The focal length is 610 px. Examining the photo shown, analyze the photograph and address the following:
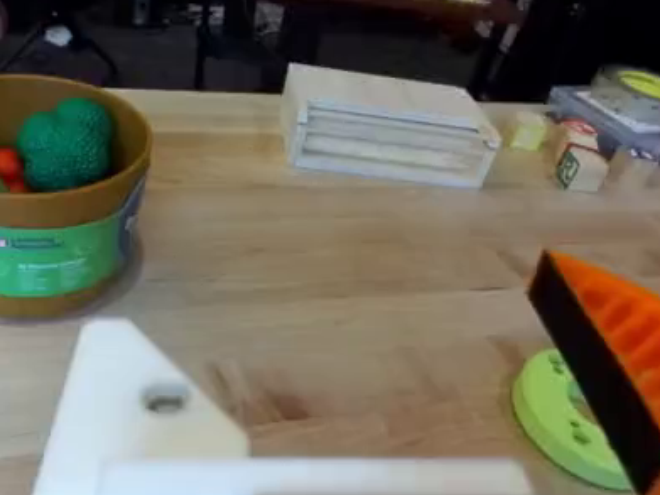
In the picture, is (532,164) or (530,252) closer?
(530,252)

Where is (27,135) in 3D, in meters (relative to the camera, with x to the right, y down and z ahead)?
(-0.177, -0.066, 0.341)

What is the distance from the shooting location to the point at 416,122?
579 mm

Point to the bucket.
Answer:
(26, 190)

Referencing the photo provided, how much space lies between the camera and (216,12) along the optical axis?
3140mm

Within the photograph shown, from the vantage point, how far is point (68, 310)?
350 millimetres

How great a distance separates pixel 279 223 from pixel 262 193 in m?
0.043

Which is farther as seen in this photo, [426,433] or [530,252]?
[530,252]

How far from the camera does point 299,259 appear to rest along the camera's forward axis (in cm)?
45.4

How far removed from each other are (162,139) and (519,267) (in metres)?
0.321

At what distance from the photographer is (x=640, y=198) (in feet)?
2.165

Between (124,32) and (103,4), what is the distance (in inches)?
11.26

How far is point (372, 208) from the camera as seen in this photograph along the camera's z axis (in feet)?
1.743

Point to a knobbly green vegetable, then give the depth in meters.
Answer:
(64,137), 0.342 meters

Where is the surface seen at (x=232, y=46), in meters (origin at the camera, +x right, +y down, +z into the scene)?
(-0.481, -0.984, 2.972)

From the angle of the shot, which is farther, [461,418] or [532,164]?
[532,164]

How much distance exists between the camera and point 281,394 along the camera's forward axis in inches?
13.84

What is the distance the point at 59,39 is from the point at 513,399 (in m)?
2.854

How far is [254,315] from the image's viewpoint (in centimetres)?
39.6
